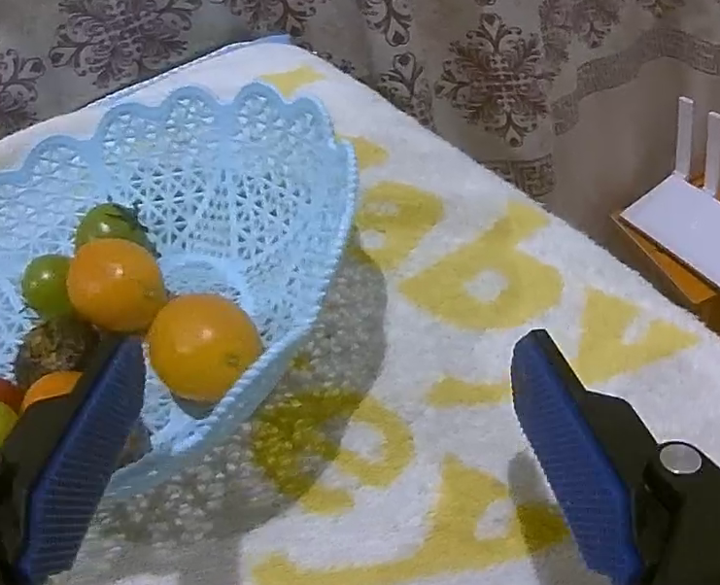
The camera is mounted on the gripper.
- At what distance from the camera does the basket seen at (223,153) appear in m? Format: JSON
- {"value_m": 0.258}
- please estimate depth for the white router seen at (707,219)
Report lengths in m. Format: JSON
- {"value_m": 0.803}
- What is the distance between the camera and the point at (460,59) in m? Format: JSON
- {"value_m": 0.550}
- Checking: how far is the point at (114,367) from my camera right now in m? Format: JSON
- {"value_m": 0.102}
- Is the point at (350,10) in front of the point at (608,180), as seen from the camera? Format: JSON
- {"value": true}
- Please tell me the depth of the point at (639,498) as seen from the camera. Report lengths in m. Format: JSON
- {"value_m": 0.074}
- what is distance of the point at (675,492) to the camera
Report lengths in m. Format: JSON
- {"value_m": 0.072}
